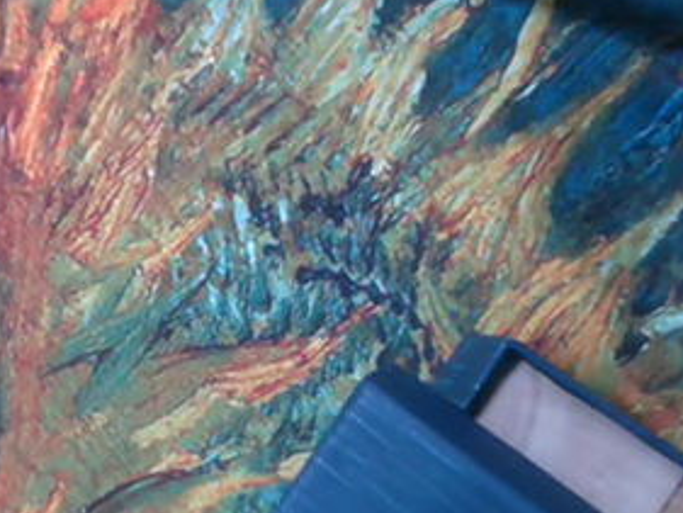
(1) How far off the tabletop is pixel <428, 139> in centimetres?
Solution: 0.0 centimeters
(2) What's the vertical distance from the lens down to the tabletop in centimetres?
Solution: 35.6 centimeters
